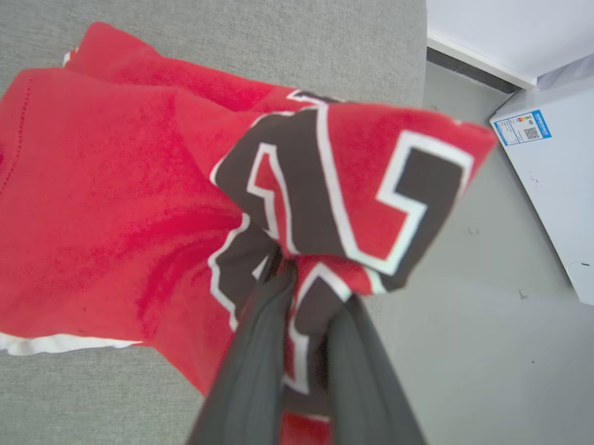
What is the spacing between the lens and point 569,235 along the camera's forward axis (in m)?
0.775

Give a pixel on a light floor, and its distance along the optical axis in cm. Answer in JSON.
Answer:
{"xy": [475, 321], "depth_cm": 73.3}

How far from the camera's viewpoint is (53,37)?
15.9 centimetres

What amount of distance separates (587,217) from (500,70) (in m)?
0.417

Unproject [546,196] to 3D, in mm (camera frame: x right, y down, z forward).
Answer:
(634, -65, 751)

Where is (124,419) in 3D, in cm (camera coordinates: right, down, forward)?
(-10.5, 12.0, 18.1)

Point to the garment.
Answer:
[91,198]

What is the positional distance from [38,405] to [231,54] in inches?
9.38

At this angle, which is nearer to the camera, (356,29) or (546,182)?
(356,29)

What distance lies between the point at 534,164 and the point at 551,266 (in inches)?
12.45

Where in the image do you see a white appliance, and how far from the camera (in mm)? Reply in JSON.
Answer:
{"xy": [580, 185], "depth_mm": 676}

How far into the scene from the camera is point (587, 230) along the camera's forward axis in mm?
727

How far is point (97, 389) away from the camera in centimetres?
17.6

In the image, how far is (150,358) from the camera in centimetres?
18.4

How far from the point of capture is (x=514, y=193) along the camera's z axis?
78.6cm

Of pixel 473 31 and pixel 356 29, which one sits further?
pixel 473 31

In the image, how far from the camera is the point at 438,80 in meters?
0.711

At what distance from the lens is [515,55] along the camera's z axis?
63.5cm

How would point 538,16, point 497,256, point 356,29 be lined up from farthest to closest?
point 497,256
point 538,16
point 356,29

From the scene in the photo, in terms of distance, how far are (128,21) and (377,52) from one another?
0.579ft
